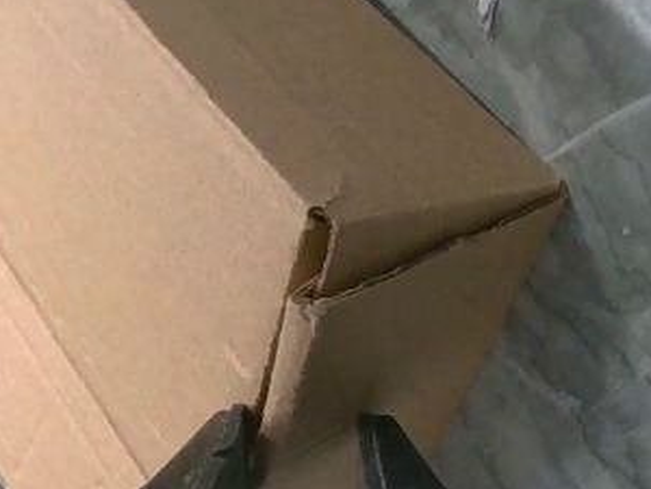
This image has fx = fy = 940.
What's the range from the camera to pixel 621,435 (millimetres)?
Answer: 142
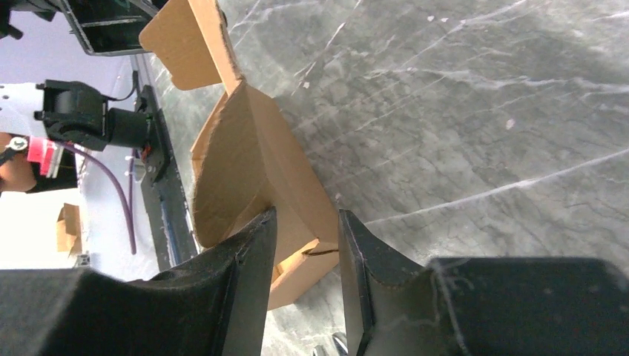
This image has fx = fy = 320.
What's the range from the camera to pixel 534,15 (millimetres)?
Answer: 176
